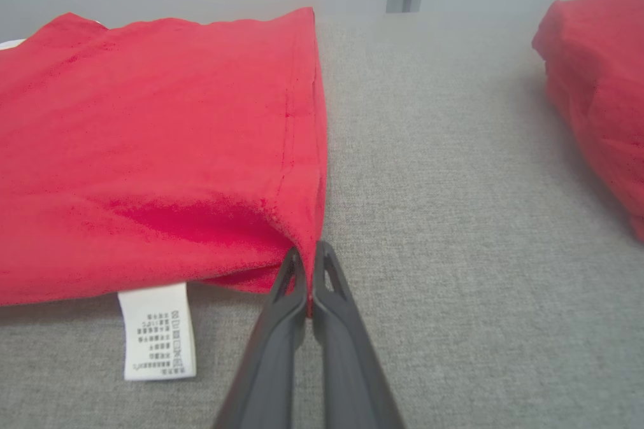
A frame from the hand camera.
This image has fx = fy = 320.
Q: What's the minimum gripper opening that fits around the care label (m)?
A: 0.024 m.
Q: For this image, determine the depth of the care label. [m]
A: 0.105 m.
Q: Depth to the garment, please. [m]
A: 0.165 m.
